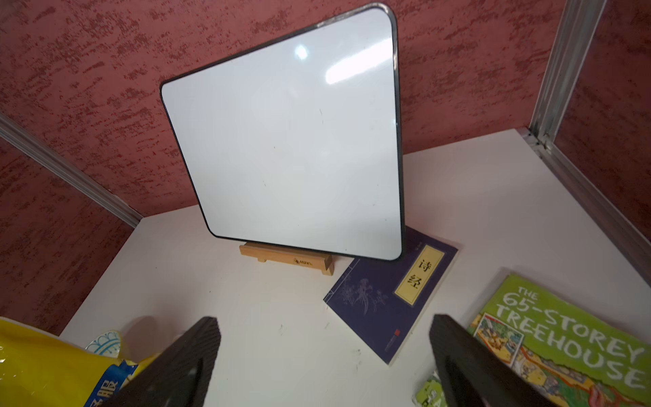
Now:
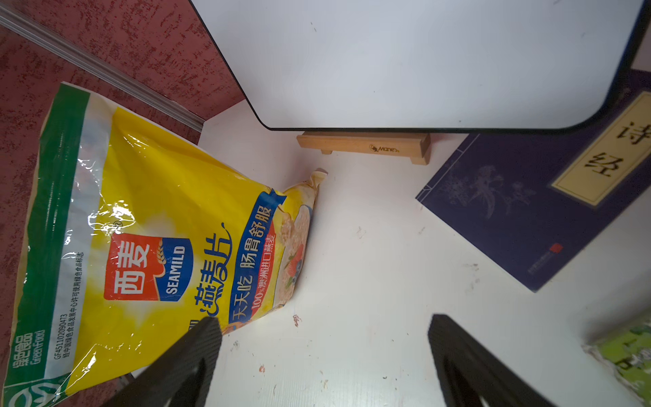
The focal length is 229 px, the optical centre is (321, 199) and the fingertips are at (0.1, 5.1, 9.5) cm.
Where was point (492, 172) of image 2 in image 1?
[366, 283]
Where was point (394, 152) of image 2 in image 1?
[309, 265]
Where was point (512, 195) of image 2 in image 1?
[376, 298]
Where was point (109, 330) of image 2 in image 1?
out of view
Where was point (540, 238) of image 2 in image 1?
[390, 327]
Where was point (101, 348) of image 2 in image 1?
out of view
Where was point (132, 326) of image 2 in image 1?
out of view
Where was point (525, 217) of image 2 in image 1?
[383, 313]
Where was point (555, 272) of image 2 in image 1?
[397, 349]
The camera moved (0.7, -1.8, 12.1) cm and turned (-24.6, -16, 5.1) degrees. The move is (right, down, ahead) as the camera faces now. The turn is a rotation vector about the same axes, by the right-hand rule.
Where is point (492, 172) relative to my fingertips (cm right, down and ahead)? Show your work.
Same point in image 1: (366, 283)
Lens distortion: small
Corrected for the turn = (366, 283) rotated by (24.6, 16, -5.1) degrees = (437, 176)
Disparity in x = 437 - 492 = -55 px
Pixels from centre = 437 - 321 = 116 px
Depth = (focal length * move right - pixels from centre * move ahead) / disparity = (229 * 0.7 - 116 * 12.1) / (-55) = (160.3 - 1403.6) / (-55) = -1243.3 / (-55) = 22.6 cm
Right of the camera ≈ 16.9 cm
Down from the camera ≈ -2.4 cm
From the fingertips = (right, down, depth) - fingertips = (16.9, -2.4, 22.6) - (0.1, 5.1, 9.5) = (16.8, -7.5, 13.1) cm
Would closing now pinch that exact spot? no
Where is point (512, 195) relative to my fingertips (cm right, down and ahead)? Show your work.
Same point in image 1: (376, 298)
Lens distortion: small
Corrected for the turn = (376, 298) rotated by (24.6, 16, -5.1) degrees = (448, 190)
Disparity in x = 448 - 512 = -64 px
Pixels from centre = 448 - 321 = 127 px
Depth = (focal length * move right - pixels from centre * move ahead) / disparity = (229 * 0.7 - 127 * 12.1) / (-64) = (160.3 - 1536.7) / (-64) = -1376.4 / (-64) = 21.5 cm
Right of the camera = (x - centre x) * depth / focal length = (512 - 321) * 21.5 / 229 = 17.9 cm
Down from the camera = (y - centre y) * depth / focal length = (195 - 199) * 21.5 / 229 = -0.4 cm
From the fingertips = (right, down, depth) - fingertips = (17.9, -0.4, 21.5) - (0.1, 5.1, 9.5) = (17.8, -5.5, 12.0) cm
Would closing now pinch that exact spot? no
